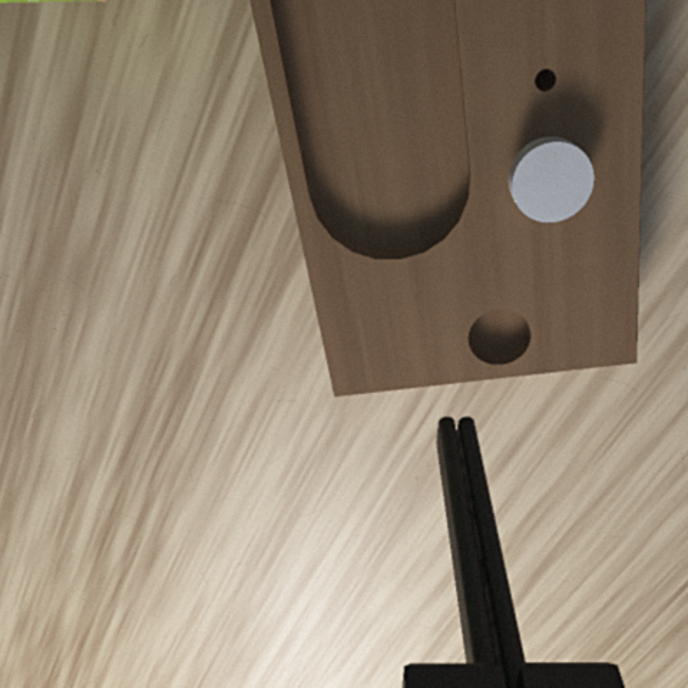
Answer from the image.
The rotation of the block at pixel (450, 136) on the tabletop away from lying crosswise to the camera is 80°.
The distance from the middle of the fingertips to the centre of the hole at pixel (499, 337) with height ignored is 1.4 inches.
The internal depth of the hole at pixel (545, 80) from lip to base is 0.5 inches.
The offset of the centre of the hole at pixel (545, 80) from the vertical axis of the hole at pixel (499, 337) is 3.5 inches.
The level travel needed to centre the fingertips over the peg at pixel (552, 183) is 1.9 inches.
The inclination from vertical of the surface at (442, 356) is 90°.
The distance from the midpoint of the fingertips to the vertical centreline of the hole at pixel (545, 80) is 2.7 inches.
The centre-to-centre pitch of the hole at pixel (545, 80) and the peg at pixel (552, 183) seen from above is 1.2 inches.
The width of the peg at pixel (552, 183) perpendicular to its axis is 1.0 inches.
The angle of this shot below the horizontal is 62°.
